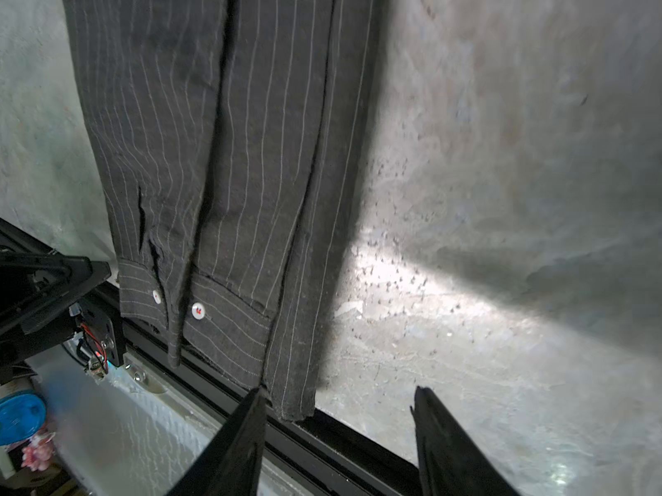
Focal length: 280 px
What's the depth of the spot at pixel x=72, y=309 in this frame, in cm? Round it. 34 centimetres
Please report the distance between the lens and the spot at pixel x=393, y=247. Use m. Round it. 0.14 metres
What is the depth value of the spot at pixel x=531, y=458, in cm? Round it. 14 centimetres
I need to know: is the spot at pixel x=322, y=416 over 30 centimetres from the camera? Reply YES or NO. NO
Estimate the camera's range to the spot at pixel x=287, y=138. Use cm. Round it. 14 centimetres
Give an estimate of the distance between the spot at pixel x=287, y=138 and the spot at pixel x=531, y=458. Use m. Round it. 0.20 metres
